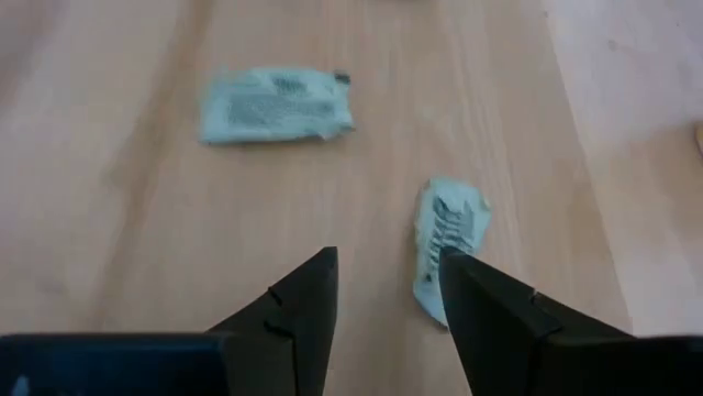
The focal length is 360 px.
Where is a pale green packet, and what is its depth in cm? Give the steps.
Location: (275, 105)
Edges: (201, 107), (347, 101)
Size in the image = sqrt((347 - 201)**2 + (107 - 101)**2) = 146 px
Real size ~ 5.5 cm
Depth = focal length * real size / size in the image = 360 * 5.5 / 146 = 13.6 cm
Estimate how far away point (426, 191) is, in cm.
14.1
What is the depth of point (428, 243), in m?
0.130
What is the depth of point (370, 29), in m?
0.174
